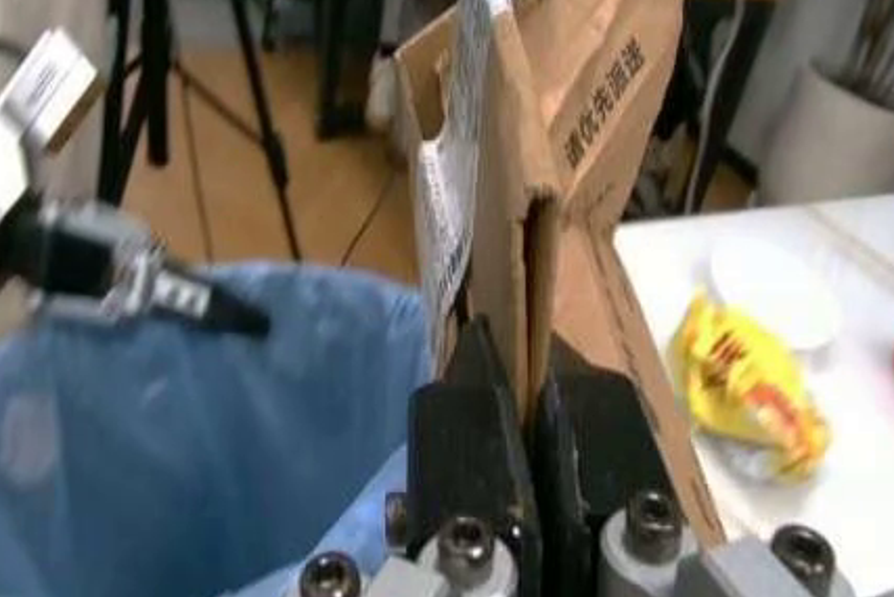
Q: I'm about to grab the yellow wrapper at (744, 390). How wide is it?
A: Around 63 mm.
